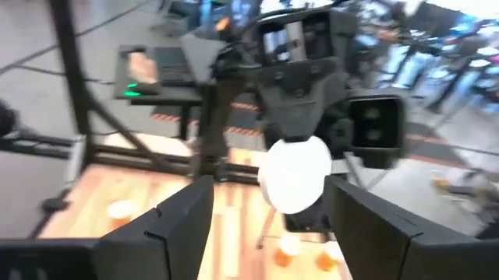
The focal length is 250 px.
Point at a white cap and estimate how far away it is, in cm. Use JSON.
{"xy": [295, 168], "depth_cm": 13.0}
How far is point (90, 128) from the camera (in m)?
0.701
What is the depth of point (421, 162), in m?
2.797
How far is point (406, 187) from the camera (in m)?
2.383
